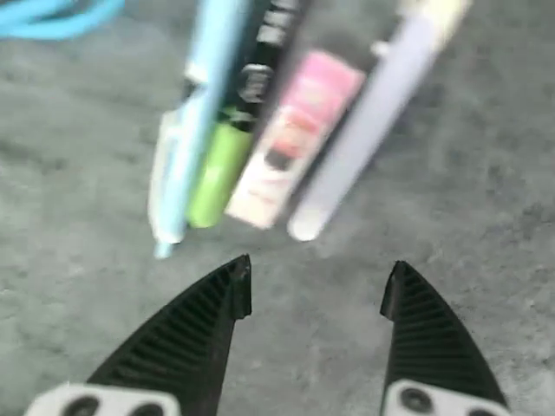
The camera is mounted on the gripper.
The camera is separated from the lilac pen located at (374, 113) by 124mm.
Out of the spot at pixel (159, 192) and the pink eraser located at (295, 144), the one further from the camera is the spot at pixel (159, 192).
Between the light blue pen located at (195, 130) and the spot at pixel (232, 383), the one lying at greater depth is the spot at pixel (232, 383).
